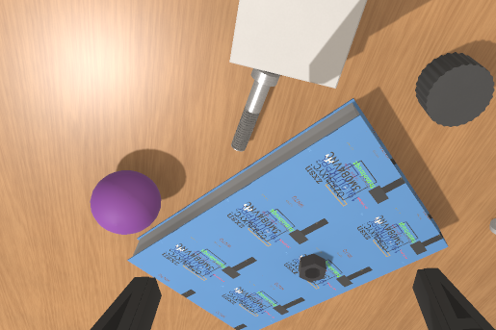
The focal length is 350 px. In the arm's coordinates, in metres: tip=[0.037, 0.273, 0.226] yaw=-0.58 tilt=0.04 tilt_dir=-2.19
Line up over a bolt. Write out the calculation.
Bolt: pixel (253, 107)
Going straight down, the gripper lands at: (283, 109)
Offset right in the image ≈ -0.017 m
Offset up in the image ≈ 0.008 m
Image right, in the arm's axes = (cos(yaw), sin(yaw)) = (cos(-0.58), sin(-0.58)) = (0.836, -0.548)
Image up, in the arm's axes = (-sin(yaw), cos(yaw)) = (0.548, 0.836)
Move = offset right × image right + offset up × image up = -0.017 × (0.836, -0.548) + 0.008 × (0.548, 0.836) = (-0.010, 0.016) m
Target = tip + move = (0.037, 0.273) + (-0.010, 0.016) = (0.027, 0.289) m
Length of the move = √((-0.010)² + 0.016²) = 0.019 m
Already lined up (within 0.02 m)? 0.019 < 0.02, so yes
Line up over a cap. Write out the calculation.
Cap: pixel (455, 88)
Going straight down, the gripper lands at: (283, 109)
Offset right in the image ≈ 0.095 m
Offset up in the image ≈ 0.021 m
Image right, in the arm's axes = (cos(yaw), sin(yaw)) = (cos(-0.58), sin(-0.58)) = (0.836, -0.548)
Image up, in the arm's axes = (-sin(yaw), cos(yaw)) = (0.548, 0.836)
Move = offset right × image right + offset up × image up = 0.095 × (0.836, -0.548) + 0.021 × (0.548, 0.836) = (0.091, -0.035) m
Target = tip + move = (0.037, 0.273) + (0.091, -0.035) = (0.128, 0.238) m
Length of the move = √(0.091² + (-0.035)²) = 0.097 m
Already lined up (within 0.02 m)? 0.097 ≥ 0.02, so no
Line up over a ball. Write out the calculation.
Ball: pixel (125, 202)
Going straight down, the gripper lands at: (283, 109)
Offset right in the image ≈ -0.098 m
Offset up in the image ≈ -0.042 m
Image right, in the arm's axes = (cos(yaw), sin(yaw)) = (cos(-0.58), sin(-0.58)) = (0.836, -0.548)
Image up, in the arm's axes = (-sin(yaw), cos(yaw)) = (0.548, 0.836)
Move = offset right × image right + offset up × image up = -0.098 × (0.836, -0.548) + (-0.042) × (0.548, 0.836) = (-0.105, 0.019) m
Target = tip + move = (0.037, 0.273) + (-0.105, 0.019) = (-0.068, 0.292) m
Length of the move = √((-0.105)² + 0.019²) = 0.107 m
Already lined up (within 0.02 m)? 0.107 ≥ 0.02, so no
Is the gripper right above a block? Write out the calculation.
Block: pixel (301, 12)
Going straight down, the gripper lands at: (283, 109)
Offset right in the image ≈ 0.009 m
Offset up in the image ≈ 0.062 m
Image right, in the arm's axes = (cos(yaw), sin(yaw)) = (cos(-0.58), sin(-0.58)) = (0.836, -0.548)
Image up, in the arm's axes = (-sin(yaw), cos(yaw)) = (0.548, 0.836)
Move = offset right × image right + offset up × image up = 0.009 × (0.836, -0.548) + 0.062 × (0.548, 0.836) = (0.041, 0.047) m
Target = tip + move = (0.037, 0.273) + (0.041, 0.047) = (0.078, 0.320) m
Length of the move = √(0.041² + 0.047²) = 0.062 m
Lined up (within 0.02 m)? 0.062 ≥ 0.02, so no
